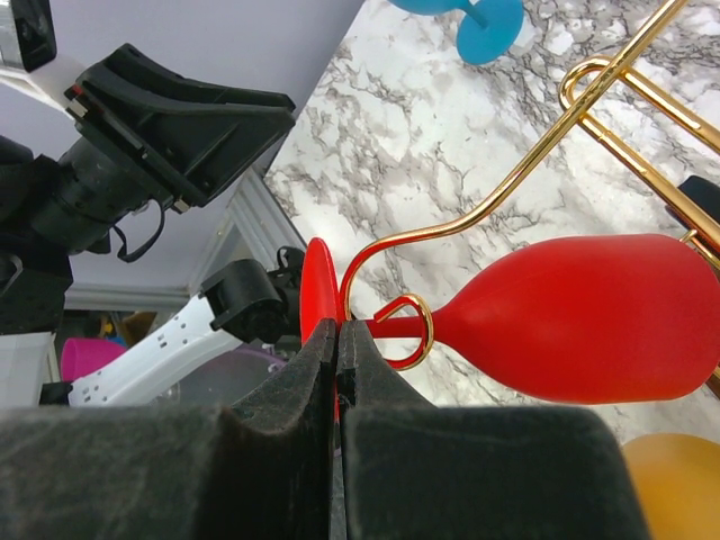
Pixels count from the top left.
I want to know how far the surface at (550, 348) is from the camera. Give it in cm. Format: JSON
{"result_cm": 17.4}
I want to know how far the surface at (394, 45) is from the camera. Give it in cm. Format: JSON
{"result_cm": 54.6}
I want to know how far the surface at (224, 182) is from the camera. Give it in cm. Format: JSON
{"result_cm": 30.1}
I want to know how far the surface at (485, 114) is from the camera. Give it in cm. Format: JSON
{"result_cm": 45.2}
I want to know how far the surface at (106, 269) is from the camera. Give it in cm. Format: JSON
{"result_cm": 72.7}
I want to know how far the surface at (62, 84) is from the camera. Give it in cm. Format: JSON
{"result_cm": 26.1}
